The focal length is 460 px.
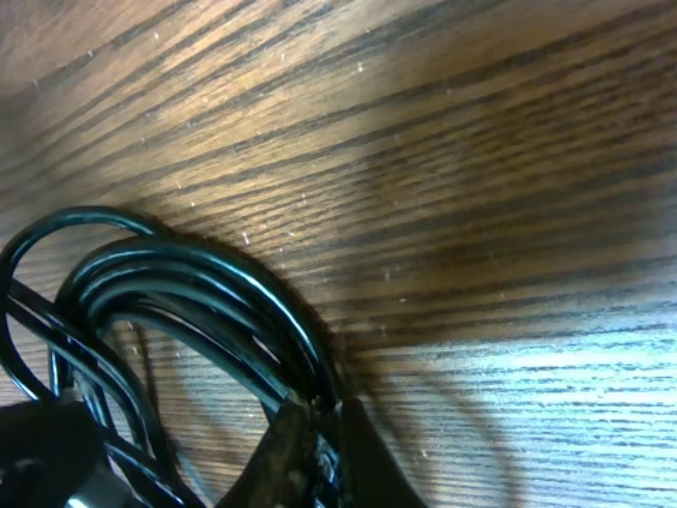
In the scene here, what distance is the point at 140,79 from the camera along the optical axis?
102mm

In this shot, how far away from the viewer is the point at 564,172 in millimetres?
74

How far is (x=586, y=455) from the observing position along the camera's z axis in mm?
96

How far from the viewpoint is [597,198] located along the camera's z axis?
0.243 feet

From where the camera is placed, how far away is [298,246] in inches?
4.10

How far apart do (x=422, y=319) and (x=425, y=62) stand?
51mm

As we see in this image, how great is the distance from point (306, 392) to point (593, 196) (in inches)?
2.96

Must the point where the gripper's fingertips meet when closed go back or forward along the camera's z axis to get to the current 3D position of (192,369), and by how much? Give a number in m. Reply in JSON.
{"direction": "forward", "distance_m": 0.047}

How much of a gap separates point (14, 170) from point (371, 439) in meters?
0.13

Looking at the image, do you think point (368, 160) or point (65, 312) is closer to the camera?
point (368, 160)

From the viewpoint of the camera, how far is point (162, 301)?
0.12 meters

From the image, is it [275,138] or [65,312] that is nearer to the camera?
[275,138]

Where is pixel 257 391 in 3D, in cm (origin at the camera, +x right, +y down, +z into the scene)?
(-2.1, 3.6, 12.0)

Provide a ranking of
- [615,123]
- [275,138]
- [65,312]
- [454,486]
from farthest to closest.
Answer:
[65,312] → [454,486] → [275,138] → [615,123]

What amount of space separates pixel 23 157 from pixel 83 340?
0.06 metres

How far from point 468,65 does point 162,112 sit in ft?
0.22

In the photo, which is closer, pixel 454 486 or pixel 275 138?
pixel 275 138

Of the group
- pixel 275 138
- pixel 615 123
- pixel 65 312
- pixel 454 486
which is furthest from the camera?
pixel 65 312

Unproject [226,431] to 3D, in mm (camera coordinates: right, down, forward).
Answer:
(-37, 58, 149)

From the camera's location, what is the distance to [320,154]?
91 millimetres

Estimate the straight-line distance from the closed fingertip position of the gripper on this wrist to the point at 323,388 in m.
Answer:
0.02

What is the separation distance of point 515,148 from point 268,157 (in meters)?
0.05

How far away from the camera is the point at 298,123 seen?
0.09 metres

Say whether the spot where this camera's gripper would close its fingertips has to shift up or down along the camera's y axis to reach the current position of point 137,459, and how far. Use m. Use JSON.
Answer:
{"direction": "down", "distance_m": 0.035}

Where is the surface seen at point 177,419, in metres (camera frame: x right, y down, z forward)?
(-0.057, 0.058, 0.160)

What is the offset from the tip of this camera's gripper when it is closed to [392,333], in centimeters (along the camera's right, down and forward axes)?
(1.3, -1.6, 0.9)

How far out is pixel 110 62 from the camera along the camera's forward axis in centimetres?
10.4
